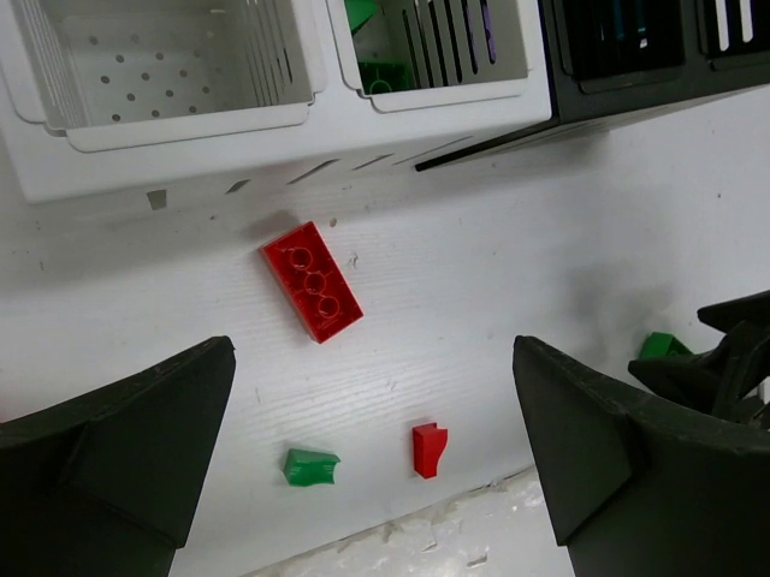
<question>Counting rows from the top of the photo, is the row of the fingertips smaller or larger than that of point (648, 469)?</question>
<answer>The row number is smaller for the fingertips.</answer>
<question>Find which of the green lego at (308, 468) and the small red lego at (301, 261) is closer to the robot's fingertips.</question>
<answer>Looks like the small red lego.</answer>
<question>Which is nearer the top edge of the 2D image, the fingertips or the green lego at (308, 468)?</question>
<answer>The fingertips are closer to the top edge than the green lego at (308, 468).</answer>
